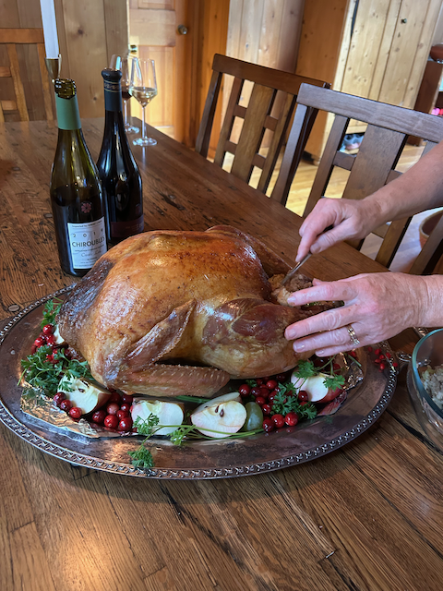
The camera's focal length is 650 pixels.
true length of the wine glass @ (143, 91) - 21 centimetres
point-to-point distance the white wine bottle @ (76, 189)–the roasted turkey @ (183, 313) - 34 centimetres
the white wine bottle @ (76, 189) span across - 8 centimetres
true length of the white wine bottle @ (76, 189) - 30 centimetres
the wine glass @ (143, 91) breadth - 7 centimetres
